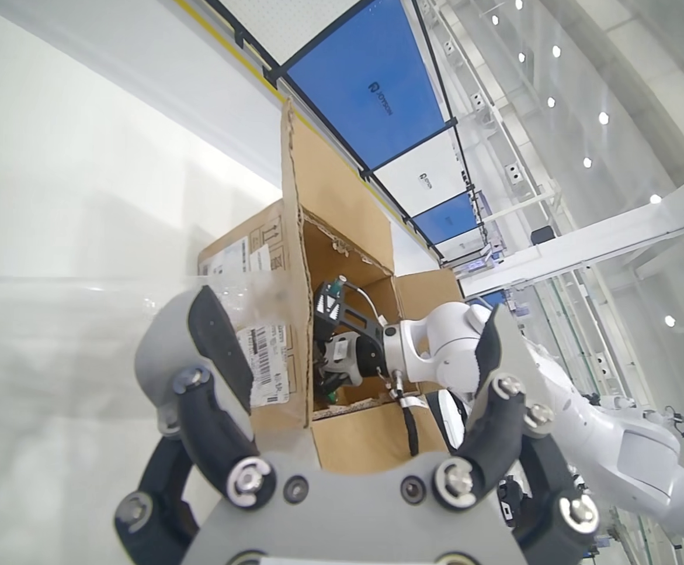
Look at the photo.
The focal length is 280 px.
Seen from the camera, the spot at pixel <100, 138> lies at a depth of 32.4 centimeters.
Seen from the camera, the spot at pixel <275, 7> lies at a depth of 175.6 centimeters.
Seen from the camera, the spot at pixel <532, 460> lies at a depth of 7.0 centimeters.
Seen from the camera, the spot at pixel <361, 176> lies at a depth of 321.9 centimeters.
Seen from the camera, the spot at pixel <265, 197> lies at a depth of 55.3 centimeters.
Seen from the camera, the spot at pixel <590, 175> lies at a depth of 468.9 centimeters.
